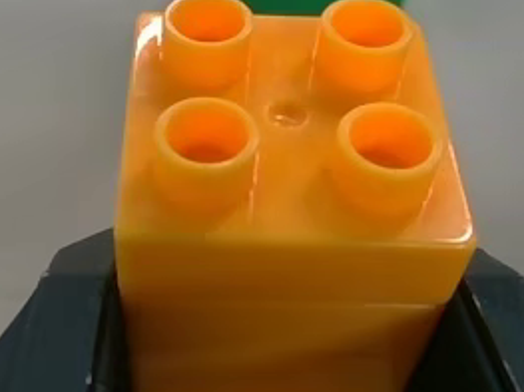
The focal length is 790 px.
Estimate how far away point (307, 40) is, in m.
0.089
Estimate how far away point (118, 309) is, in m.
0.078
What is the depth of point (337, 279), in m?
0.073
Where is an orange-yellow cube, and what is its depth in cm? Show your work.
Position in the image: (295, 235)
Opposite edges: (118, 204), (469, 217)
Span in the image = √((469 - 118)² + (217 - 204)²) = 351 px
Real span ≈ 3.2 cm
Distance from the camera = focal length × real span / span in the image = 790 × 3.2 / 351 = 7.2 cm
